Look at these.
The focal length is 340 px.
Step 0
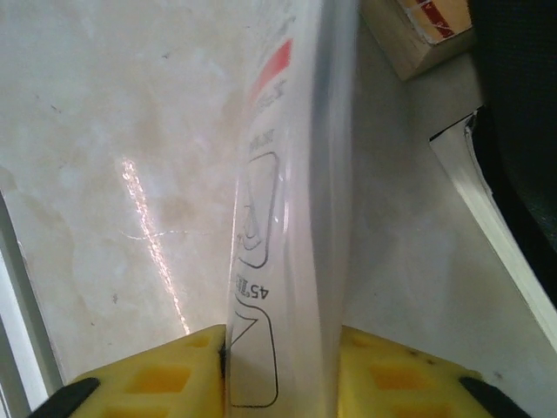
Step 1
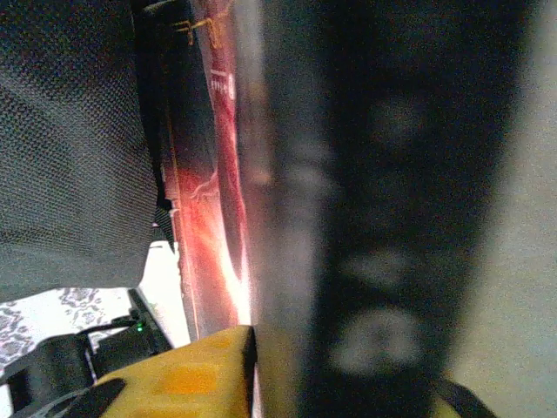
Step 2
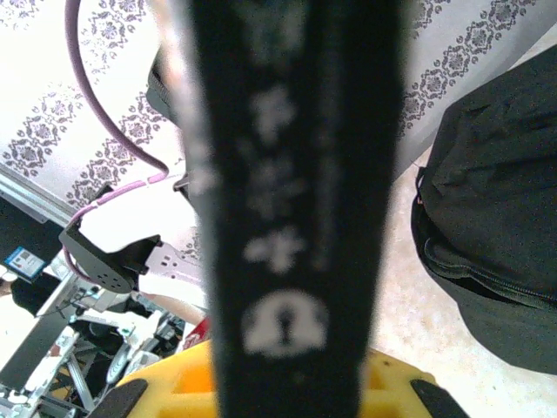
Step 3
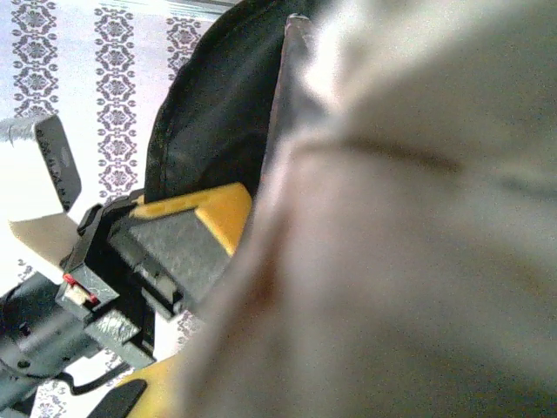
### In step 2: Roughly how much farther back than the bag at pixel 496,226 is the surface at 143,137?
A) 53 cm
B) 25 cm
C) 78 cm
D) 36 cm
D) 36 cm

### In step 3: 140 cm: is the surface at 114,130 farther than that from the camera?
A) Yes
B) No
B) No

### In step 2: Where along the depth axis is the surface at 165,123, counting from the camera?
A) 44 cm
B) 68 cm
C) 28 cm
B) 68 cm

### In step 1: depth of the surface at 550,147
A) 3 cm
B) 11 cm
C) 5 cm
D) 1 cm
C) 5 cm

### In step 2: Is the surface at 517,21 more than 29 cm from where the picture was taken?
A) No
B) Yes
B) Yes

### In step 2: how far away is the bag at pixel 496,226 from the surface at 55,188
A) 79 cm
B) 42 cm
A) 79 cm

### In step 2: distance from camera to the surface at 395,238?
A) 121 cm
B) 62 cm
B) 62 cm

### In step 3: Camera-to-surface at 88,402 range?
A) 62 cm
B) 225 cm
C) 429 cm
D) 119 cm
A) 62 cm

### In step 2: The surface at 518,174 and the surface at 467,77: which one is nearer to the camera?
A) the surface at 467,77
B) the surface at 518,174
B) the surface at 518,174

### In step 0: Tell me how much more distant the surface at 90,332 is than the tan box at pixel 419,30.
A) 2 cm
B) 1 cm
A) 2 cm

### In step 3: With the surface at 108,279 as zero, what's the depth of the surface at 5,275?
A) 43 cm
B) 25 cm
A) 43 cm

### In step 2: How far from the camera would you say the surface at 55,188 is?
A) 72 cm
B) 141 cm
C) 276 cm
A) 72 cm

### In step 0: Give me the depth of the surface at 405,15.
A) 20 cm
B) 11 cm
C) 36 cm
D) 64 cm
B) 11 cm

